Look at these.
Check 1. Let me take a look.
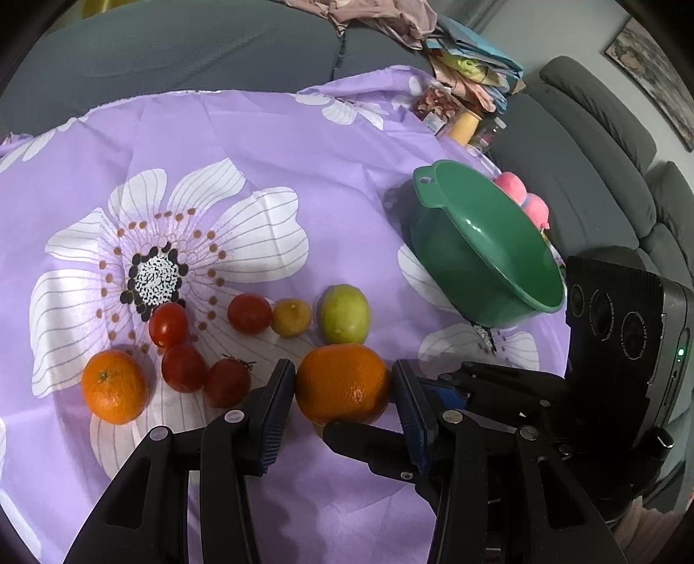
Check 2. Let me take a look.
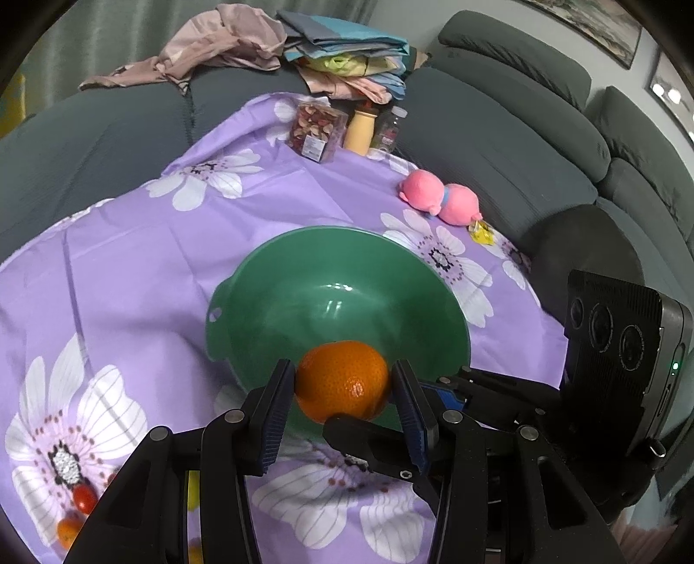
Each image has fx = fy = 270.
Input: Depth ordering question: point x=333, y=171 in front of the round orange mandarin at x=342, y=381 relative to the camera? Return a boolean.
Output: false
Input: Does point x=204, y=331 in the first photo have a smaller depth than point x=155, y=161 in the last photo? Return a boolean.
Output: true
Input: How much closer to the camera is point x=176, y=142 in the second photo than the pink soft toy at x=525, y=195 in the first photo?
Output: 12.5 cm
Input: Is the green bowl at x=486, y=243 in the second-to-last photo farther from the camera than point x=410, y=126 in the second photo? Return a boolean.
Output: false
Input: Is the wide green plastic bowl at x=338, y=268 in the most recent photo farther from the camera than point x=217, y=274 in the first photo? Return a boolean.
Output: true
